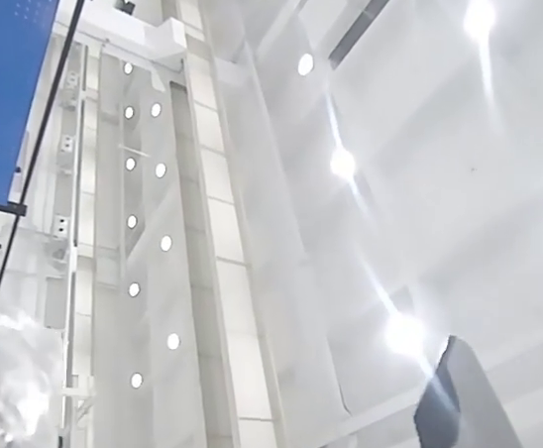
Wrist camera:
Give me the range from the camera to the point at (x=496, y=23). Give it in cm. about 594.7 centimeters
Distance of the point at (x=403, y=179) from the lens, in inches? about 257.6 inches
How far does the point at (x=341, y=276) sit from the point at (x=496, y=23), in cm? about 346.1 centimeters
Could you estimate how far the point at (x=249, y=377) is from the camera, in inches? about 289.7 inches
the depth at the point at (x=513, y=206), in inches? about 208.7 inches
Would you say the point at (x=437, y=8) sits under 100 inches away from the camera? no
